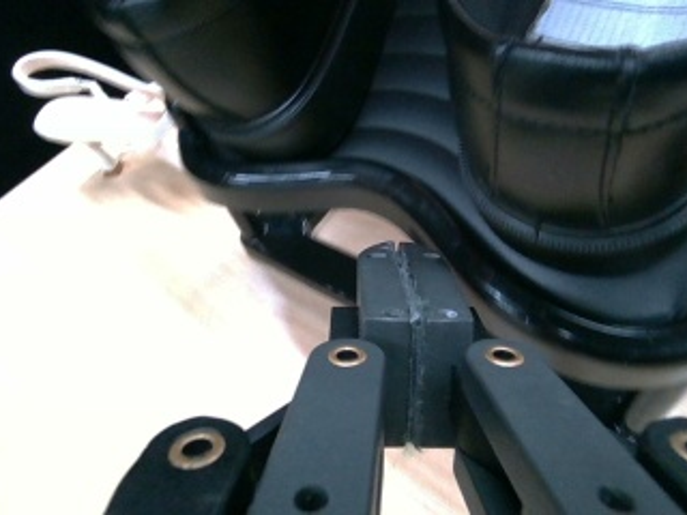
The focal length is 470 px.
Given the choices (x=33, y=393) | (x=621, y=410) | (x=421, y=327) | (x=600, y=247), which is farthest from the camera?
(x=33, y=393)

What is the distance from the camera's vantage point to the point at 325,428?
0.06 m

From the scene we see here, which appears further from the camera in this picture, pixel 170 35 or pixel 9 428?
pixel 9 428

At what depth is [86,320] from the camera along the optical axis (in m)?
0.34

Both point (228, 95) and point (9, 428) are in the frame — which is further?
point (9, 428)

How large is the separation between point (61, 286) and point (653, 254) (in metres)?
0.39

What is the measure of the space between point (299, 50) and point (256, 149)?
0.05 m

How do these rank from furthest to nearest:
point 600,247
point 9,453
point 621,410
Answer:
point 9,453
point 621,410
point 600,247

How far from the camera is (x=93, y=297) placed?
0.35 meters

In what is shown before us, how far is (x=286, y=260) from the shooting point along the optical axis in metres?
0.31

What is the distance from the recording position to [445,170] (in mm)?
185

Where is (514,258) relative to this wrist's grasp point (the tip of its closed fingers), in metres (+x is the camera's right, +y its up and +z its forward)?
(0.044, 0.006, 0.042)

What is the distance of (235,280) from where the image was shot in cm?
32.7

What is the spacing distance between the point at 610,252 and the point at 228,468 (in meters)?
0.13

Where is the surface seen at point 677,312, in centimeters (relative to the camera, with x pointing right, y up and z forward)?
(9.7, -1.6, 13.1)

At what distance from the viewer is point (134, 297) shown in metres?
0.34

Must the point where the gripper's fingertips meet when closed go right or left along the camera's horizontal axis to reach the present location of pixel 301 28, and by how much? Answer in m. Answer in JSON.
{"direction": "left", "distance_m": 0.028}

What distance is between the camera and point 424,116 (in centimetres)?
19.9

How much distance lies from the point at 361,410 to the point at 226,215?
1.069 feet

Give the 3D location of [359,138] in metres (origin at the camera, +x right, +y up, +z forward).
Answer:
(0.007, 0.054, 0.210)

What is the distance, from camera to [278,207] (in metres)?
0.22

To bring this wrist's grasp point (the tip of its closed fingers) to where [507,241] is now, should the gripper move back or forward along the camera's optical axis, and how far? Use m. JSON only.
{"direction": "forward", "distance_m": 0.043}

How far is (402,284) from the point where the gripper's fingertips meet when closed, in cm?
1.7

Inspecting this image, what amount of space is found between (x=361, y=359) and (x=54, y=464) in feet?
0.94

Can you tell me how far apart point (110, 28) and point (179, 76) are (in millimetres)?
25

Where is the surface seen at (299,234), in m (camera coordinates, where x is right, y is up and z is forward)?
(-0.030, 0.015, 0.321)

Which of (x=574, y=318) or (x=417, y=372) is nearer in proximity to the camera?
(x=417, y=372)
